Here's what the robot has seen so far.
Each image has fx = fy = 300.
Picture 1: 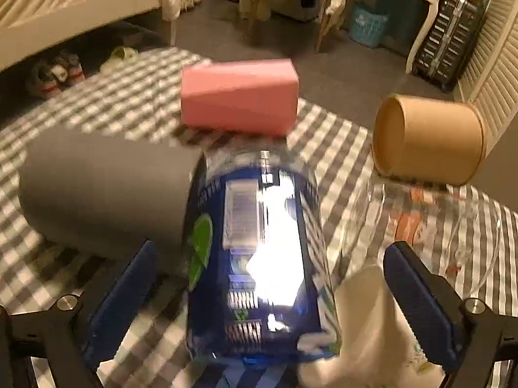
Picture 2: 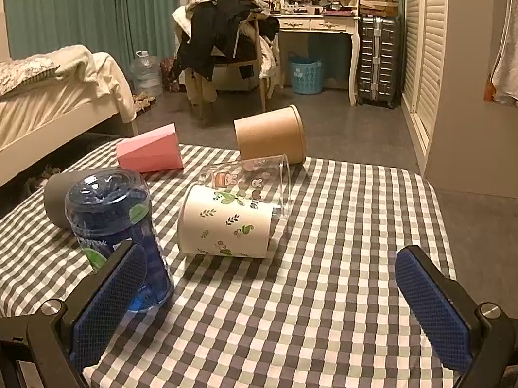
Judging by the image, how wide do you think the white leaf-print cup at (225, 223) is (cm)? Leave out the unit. 8.1
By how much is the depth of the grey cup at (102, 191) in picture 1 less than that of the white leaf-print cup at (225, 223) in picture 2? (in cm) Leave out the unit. 13.1
